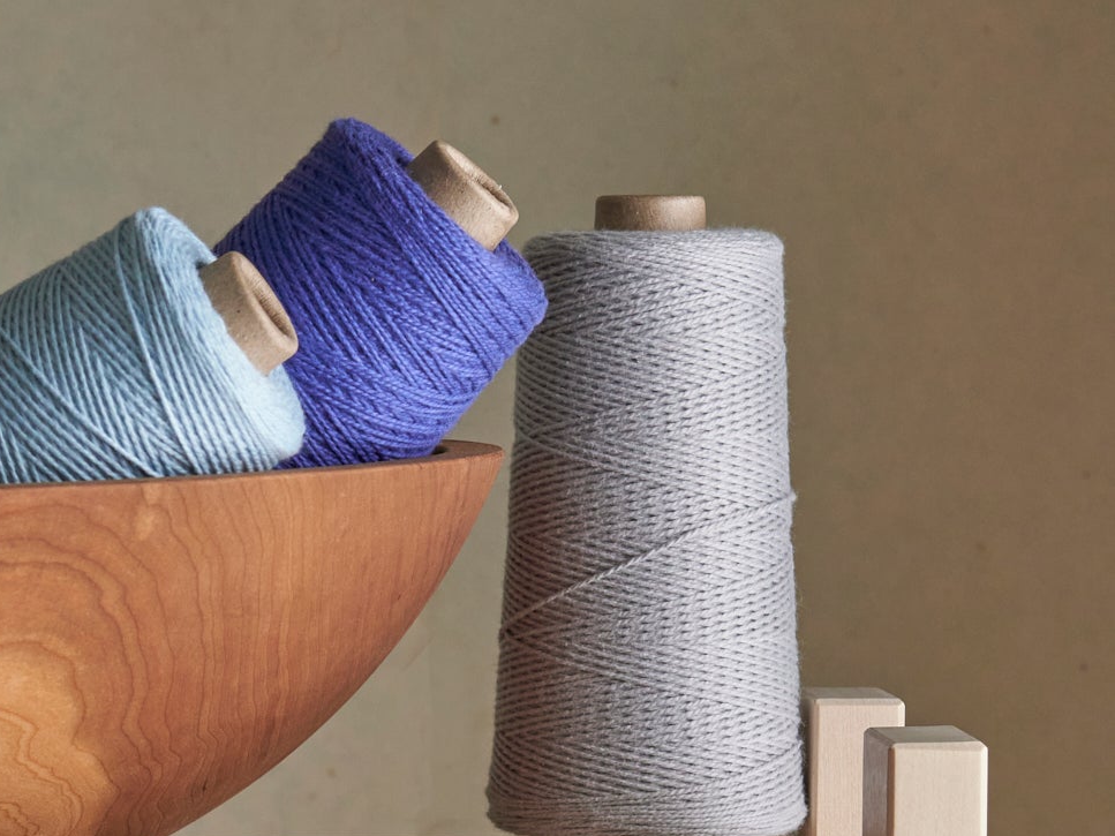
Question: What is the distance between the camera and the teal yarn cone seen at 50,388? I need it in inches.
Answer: Approx. 46.2 in.

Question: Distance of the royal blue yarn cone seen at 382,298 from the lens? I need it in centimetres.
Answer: Approx. 122.0 cm.

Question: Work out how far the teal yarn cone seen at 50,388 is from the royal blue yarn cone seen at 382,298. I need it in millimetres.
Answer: Approx. 107 mm.

